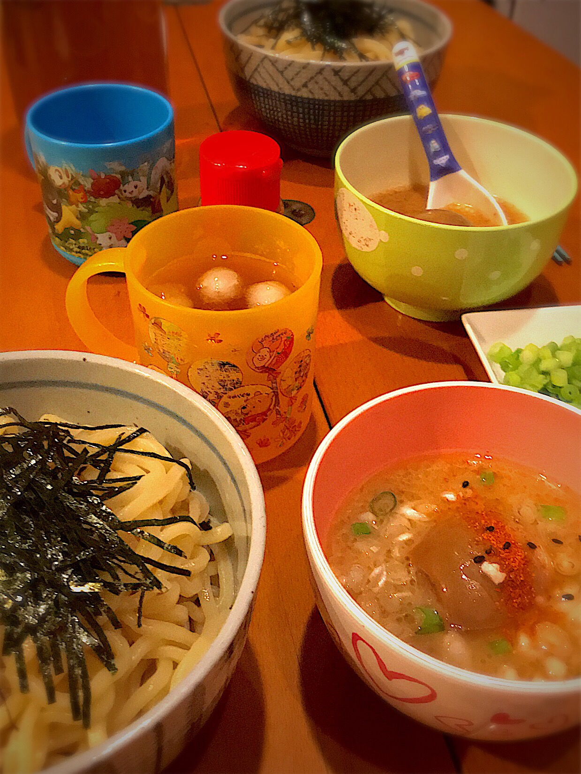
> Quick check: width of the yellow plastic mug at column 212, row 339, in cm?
7.9 cm.
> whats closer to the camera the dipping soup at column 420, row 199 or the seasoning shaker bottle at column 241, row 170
The seasoning shaker bottle.
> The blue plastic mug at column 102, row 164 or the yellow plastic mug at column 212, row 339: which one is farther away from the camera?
The blue plastic mug.
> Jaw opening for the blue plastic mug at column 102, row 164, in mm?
72 mm.
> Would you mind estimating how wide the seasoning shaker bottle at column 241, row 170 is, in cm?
4.1 cm.
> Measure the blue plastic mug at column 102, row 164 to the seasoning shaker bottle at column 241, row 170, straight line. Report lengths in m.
0.069 m.
